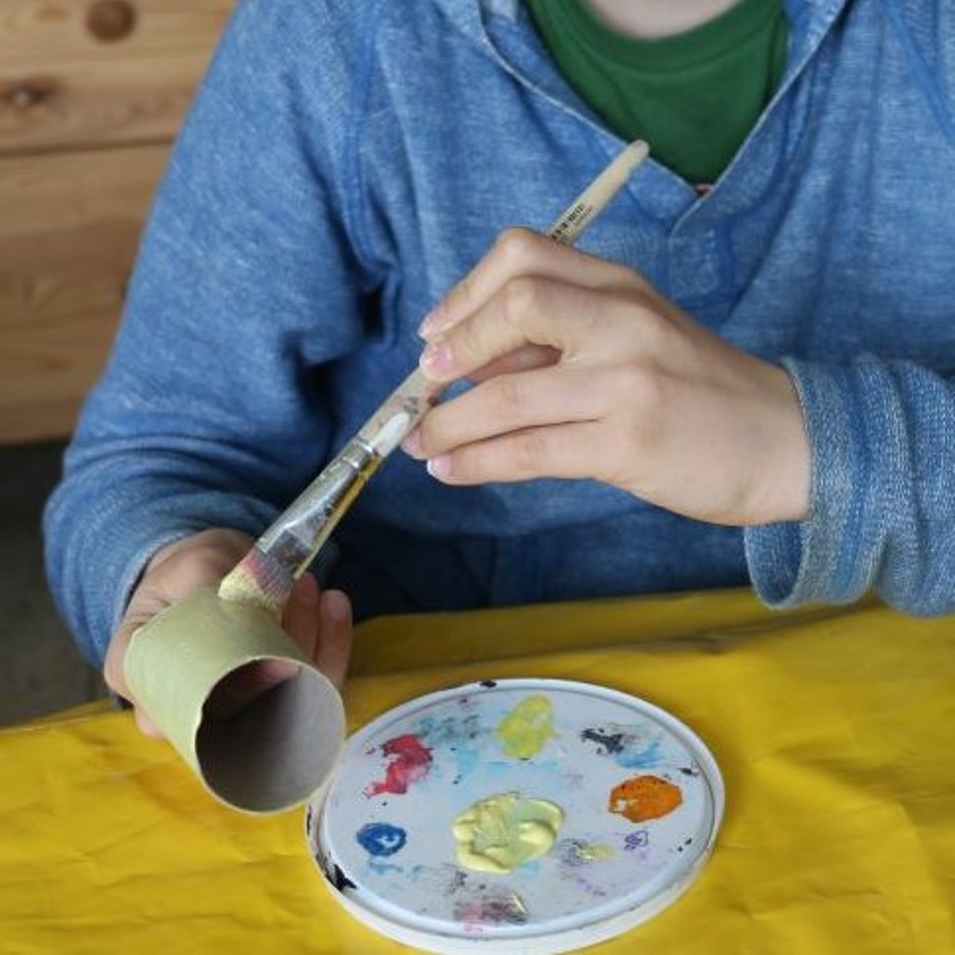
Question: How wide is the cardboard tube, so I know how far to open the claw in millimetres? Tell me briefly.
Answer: That'd be about 47 millimeters.

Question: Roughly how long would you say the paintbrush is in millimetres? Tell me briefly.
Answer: About 185 millimeters, I think.

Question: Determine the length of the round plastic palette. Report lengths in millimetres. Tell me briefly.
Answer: About 124 millimeters.

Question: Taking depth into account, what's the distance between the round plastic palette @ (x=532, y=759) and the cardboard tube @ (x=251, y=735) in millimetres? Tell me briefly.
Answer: About 87 millimeters, straight-line.

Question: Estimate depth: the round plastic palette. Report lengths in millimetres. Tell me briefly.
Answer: The camera is 805 millimeters from the round plastic palette.

